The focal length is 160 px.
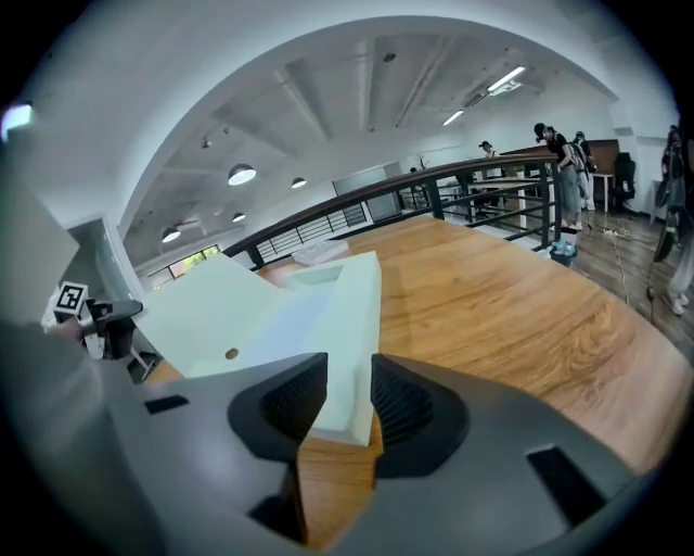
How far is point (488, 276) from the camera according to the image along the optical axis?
0.233m

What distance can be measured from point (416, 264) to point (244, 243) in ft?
3.861

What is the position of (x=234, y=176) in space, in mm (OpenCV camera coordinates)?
(-1865, -1596, 2127)

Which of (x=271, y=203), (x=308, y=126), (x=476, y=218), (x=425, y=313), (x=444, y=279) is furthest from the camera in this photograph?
(x=271, y=203)

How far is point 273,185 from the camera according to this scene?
570.7 centimetres

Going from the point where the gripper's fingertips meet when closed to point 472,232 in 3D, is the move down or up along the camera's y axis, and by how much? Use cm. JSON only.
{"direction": "up", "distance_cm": 17.8}

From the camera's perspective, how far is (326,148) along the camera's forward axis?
5.008m

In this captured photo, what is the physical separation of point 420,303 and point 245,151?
546.7 centimetres

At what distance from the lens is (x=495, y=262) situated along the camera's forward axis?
25.9 centimetres

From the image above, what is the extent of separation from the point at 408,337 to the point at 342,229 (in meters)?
6.730

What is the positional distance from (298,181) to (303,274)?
545.3cm

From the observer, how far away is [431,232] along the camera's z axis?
1.778 feet

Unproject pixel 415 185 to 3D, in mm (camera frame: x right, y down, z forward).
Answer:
(407, -531, 869)

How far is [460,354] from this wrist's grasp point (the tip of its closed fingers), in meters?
0.141

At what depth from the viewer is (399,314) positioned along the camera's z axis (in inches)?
9.59

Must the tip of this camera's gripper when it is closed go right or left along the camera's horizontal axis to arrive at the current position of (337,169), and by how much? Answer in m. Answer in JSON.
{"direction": "left", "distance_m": 0.399}

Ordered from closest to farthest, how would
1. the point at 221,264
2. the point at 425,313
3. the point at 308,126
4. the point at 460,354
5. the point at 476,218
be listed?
the point at 460,354 → the point at 425,313 → the point at 221,264 → the point at 476,218 → the point at 308,126

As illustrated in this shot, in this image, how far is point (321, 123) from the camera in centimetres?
377.5

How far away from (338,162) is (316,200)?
5.729ft

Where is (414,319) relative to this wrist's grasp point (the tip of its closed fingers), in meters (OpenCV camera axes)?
(0.103, 0.014, 0.115)

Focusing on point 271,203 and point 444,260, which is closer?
point 444,260

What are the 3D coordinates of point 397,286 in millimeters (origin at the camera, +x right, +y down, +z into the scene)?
(99, 25, 318)

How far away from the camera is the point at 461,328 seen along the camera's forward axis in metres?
0.176

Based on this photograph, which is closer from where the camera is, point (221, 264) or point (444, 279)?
point (444, 279)

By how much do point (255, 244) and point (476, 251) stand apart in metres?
1.239

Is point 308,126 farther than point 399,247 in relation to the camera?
Yes

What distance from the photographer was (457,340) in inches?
6.48
